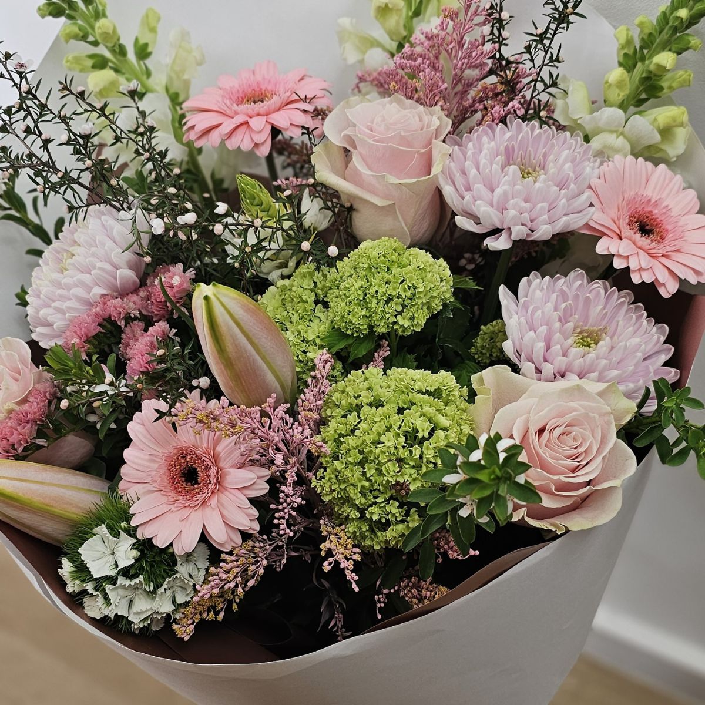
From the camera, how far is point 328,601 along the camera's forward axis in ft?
1.74

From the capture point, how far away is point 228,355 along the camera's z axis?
46 cm

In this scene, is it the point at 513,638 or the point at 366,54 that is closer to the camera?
the point at 513,638

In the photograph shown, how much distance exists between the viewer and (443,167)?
535 mm

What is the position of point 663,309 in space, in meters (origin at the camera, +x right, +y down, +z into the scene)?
(0.29, -0.04, 0.63)

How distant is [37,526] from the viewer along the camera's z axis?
0.51 metres

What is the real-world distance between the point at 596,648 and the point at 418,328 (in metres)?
1.08

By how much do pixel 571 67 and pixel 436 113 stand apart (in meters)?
0.19

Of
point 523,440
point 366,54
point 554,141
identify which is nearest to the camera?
point 523,440

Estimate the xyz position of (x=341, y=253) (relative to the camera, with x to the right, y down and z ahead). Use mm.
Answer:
(-9, -85, 583)

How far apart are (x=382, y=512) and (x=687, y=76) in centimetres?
45

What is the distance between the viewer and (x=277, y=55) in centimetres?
78

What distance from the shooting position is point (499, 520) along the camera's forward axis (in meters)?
0.38

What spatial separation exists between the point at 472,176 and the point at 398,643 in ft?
1.09

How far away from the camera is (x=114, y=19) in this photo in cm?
78

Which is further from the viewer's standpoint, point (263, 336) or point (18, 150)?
point (18, 150)

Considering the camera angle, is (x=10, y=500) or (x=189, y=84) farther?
(x=189, y=84)

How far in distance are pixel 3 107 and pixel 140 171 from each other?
0.15 m

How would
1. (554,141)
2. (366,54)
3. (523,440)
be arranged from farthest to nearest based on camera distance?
1. (366,54)
2. (554,141)
3. (523,440)

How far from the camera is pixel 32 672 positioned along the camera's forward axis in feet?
4.44

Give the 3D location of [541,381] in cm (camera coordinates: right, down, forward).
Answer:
(13, 2, 48)

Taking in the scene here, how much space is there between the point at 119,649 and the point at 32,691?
42.3 inches

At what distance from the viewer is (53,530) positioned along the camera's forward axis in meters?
0.52
